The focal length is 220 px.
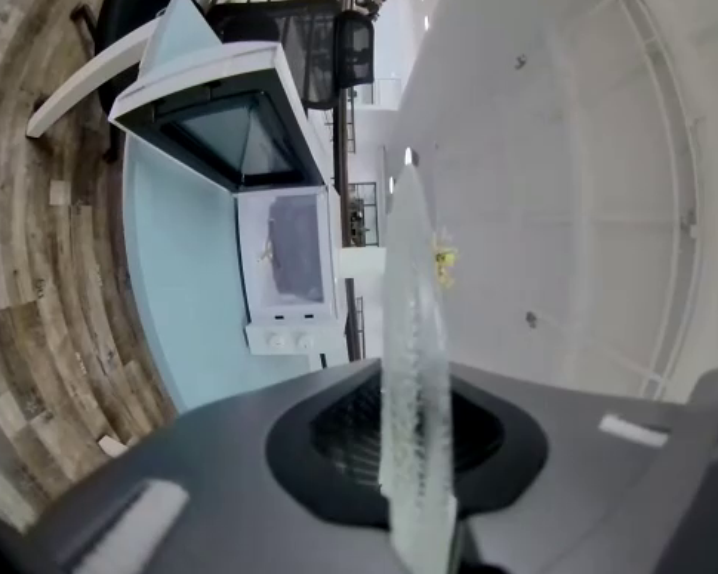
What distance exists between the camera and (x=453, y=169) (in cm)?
406.7

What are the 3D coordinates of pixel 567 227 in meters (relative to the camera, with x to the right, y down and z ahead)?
(2.515, -0.655, 1.950)

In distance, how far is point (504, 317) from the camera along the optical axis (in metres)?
3.32

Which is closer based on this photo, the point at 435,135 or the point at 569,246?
the point at 569,246

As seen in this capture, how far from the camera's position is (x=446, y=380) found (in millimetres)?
87

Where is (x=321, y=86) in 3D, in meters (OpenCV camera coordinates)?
(-0.174, -0.770, 0.672)

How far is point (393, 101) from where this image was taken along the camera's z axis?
14.879ft

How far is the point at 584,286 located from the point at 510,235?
142.4 centimetres

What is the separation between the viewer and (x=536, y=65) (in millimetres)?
1512

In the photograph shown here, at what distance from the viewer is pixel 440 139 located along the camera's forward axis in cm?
422.1

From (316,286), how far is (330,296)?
4.4 cm

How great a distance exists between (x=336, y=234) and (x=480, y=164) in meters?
4.03

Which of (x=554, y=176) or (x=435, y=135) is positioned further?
(x=435, y=135)

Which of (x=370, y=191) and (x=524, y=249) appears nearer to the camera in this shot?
(x=524, y=249)

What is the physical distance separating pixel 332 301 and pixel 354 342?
0.84 m

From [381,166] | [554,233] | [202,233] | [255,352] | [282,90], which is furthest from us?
[381,166]

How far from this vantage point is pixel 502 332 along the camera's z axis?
3388mm

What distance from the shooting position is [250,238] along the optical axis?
1.711ft

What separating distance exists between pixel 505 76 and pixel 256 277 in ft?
13.88

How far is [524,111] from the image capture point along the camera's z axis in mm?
2046

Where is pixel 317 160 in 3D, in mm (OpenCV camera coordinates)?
(-80, -225, 365)

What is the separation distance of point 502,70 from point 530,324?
3.98 m

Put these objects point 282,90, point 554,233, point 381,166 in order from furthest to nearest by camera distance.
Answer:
point 381,166
point 554,233
point 282,90
